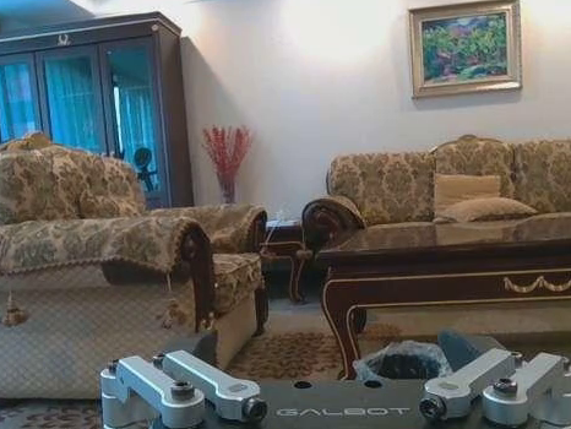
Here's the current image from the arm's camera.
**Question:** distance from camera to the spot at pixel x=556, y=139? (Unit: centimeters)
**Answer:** 345

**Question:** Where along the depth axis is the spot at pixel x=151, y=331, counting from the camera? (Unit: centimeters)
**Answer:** 163

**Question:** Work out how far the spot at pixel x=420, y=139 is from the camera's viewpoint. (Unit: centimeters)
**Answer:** 363

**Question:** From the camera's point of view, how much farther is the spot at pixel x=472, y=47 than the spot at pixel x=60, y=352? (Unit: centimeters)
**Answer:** 184

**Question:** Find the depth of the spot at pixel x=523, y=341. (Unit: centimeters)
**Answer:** 203

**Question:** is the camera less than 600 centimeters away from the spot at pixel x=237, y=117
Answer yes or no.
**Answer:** Yes

